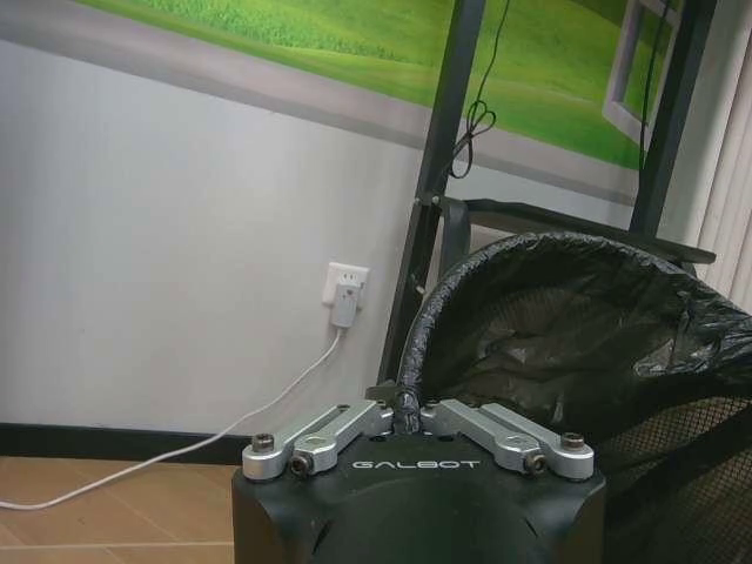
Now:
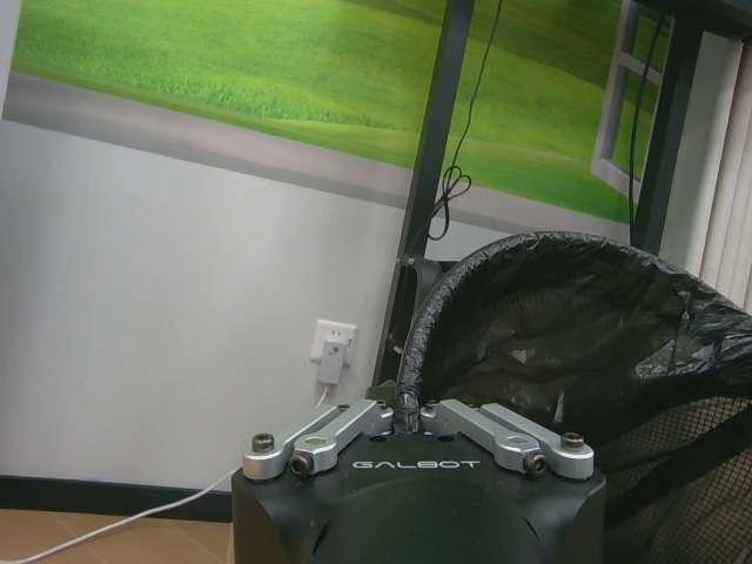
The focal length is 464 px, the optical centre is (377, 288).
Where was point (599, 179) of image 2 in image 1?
[610, 123]
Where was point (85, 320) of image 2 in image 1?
[86, 262]
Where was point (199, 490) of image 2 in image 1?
[213, 435]
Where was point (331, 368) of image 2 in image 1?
[345, 311]
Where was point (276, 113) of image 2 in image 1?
[286, 40]
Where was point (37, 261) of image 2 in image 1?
[29, 197]
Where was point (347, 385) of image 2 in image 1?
[360, 329]
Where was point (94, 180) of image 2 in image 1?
[89, 108]
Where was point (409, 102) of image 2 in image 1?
[425, 34]
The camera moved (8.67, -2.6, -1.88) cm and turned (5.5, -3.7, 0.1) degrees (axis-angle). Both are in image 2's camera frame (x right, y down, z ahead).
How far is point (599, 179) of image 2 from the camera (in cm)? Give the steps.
Match in image 1: (610, 123)
Lens distortion: small
Corrected for the turn = (610, 123) rotated by (-5.5, 3.7, -0.1) degrees = (641, 166)
Parallax in x = 641 − 599 = 42 px
Pixels from centre = 641 − 377 = 264 px
Depth = (focal length × move right − pixels from centre × move ahead) / parallax = (464 × 8.67 − 264 × (-1.88)) / 42 = (4022.88 − (-496.32)) / 42 = 4519.2 / 42 = 107.6 cm
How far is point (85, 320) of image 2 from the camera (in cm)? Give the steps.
Match in image 1: (86, 262)
Lens distortion: small
Corrected for the turn = (86, 262) rotated by (-5.5, 3.7, -0.1) degrees = (126, 307)
Parallax in x = 126 − 85 = 41 px
Pixels from centre = 126 − 377 = -251 px
Depth = (focal length × move right − pixels from centre × move ahead) / parallax = (464 × 8.67 − (-251) × (-1.88)) / 41 = (4022.88 − 471.88) / 41 = 3551 / 41 = 86.6 cm
